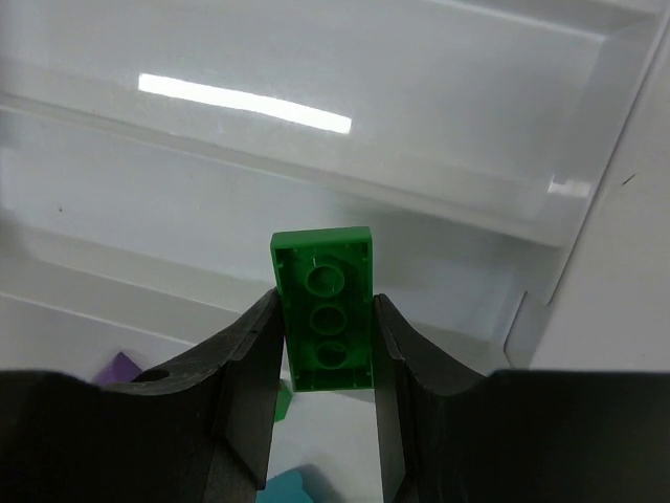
Prompt: Give the depth of the spot at pixel column 409, row 357 relative to the camera. [centimeters] No need to be exact.
Response: approx. 9 cm

Prompt: Is the spot at pixel column 66, row 171 or the brick located at column 322, row 310 the nearer one?
Response: the brick located at column 322, row 310

Prompt: Which one is deeper in the image, the spot at pixel column 568, row 209 or the spot at pixel column 392, row 227?
Response: the spot at pixel column 392, row 227

Prompt: What is the Euclidean distance between the spot at pixel column 129, row 236 and the brick located at column 322, row 310, in centimeters? No need to be exact.
Response: approx. 12 cm

Prompt: I want to know how far the spot at pixel column 155, row 235 is from the camera. [centimeters] No need to be exact.
Response: approx. 20 cm

